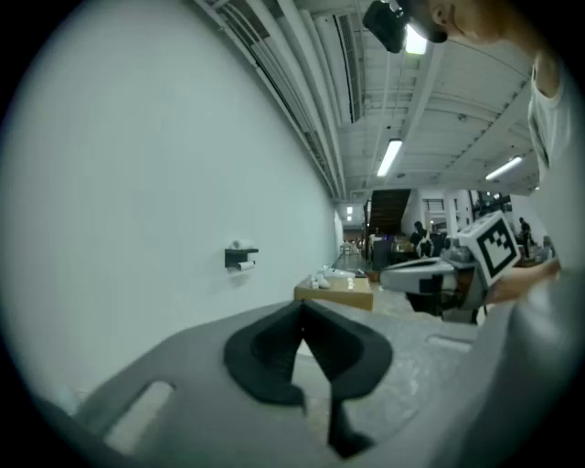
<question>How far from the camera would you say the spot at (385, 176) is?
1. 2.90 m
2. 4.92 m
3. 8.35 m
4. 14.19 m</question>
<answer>1</answer>
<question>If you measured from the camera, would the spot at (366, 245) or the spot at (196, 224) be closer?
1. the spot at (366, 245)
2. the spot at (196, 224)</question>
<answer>2</answer>
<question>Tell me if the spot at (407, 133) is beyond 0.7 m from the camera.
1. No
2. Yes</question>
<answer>2</answer>
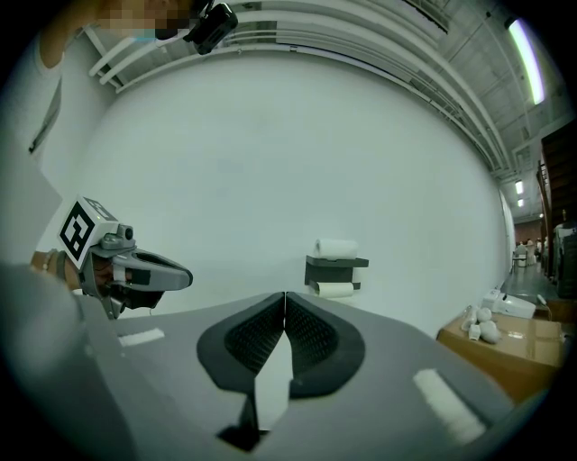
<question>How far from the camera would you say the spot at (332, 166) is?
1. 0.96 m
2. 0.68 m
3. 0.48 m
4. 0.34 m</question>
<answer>3</answer>
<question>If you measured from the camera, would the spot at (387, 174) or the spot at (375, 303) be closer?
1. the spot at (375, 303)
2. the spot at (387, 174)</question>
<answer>1</answer>
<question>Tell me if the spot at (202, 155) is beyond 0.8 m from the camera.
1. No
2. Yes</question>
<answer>1</answer>
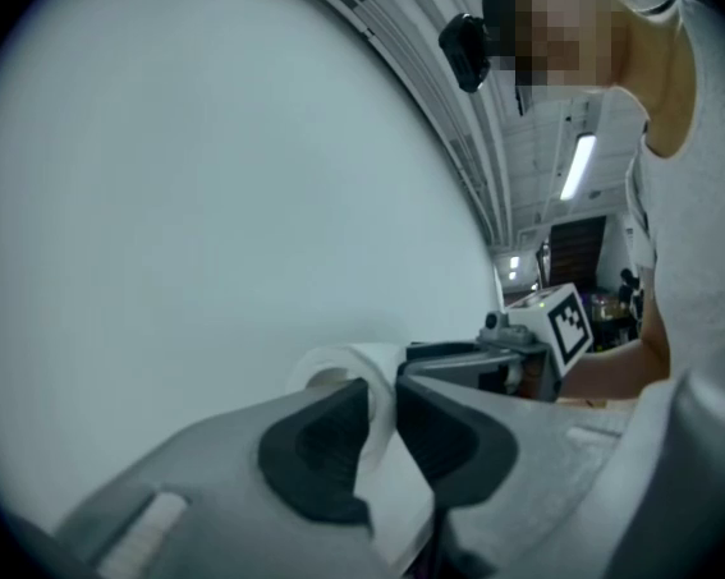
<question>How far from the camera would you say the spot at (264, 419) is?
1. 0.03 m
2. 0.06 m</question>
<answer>2</answer>
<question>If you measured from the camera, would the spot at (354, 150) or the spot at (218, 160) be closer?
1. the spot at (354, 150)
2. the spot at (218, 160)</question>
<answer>2</answer>
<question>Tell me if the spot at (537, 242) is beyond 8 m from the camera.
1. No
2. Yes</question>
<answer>1</answer>
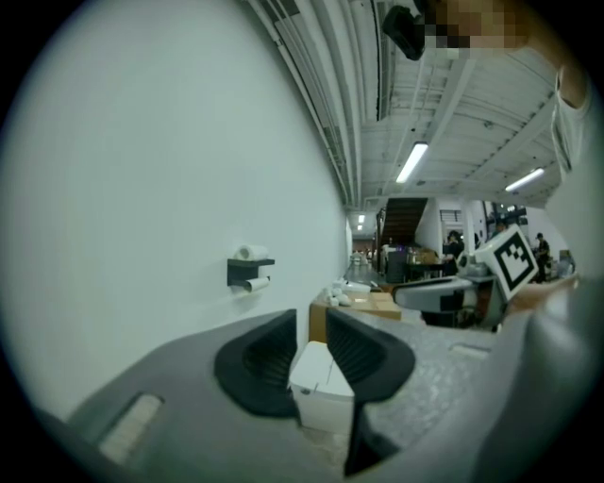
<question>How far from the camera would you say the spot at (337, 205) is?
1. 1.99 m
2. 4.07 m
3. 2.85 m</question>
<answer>3</answer>
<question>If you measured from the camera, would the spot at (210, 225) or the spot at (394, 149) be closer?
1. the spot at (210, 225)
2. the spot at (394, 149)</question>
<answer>1</answer>
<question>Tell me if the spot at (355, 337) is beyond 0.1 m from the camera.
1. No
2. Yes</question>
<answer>1</answer>
